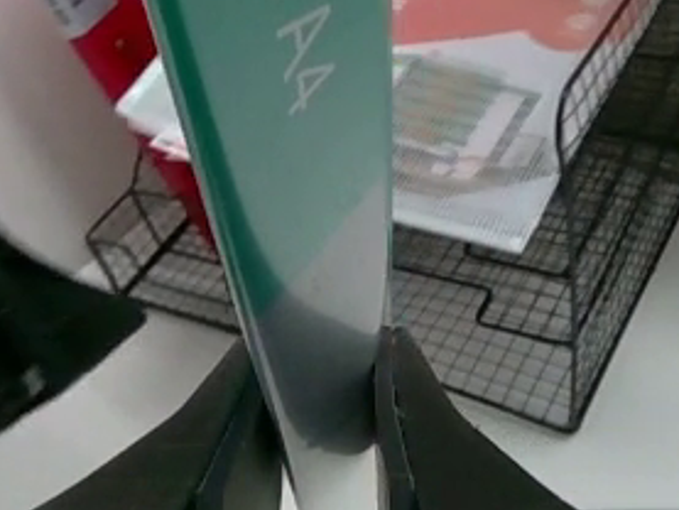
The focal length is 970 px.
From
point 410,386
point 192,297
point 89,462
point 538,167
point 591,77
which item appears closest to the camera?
point 410,386

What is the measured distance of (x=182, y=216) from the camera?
0.87 meters

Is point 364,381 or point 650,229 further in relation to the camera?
point 650,229

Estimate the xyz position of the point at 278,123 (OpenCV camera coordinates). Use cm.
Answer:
(-0.5, -1.1, 8.1)

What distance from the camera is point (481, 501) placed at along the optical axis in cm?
8.1

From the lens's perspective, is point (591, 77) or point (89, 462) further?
point (89, 462)

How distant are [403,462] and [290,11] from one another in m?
0.04

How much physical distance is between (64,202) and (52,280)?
42.8 cm

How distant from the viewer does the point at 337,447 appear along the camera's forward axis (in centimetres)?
13.8

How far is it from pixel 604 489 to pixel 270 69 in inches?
21.78

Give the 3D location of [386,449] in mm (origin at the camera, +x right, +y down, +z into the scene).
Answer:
(5, 19, 96)

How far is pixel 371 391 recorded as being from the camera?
0.453 feet

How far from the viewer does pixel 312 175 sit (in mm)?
91

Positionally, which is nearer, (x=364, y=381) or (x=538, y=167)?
(x=364, y=381)

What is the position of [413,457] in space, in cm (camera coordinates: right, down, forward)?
(0.7, 1.9, 9.3)

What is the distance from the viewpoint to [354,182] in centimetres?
9.9

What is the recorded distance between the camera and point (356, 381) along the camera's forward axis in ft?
0.43

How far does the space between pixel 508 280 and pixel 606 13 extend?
0.752ft

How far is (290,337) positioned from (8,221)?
0.75 metres

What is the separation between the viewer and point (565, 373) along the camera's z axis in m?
0.64

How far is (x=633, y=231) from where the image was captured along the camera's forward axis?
0.72m

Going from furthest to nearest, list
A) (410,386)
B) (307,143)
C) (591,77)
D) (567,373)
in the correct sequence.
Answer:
(567,373), (591,77), (410,386), (307,143)
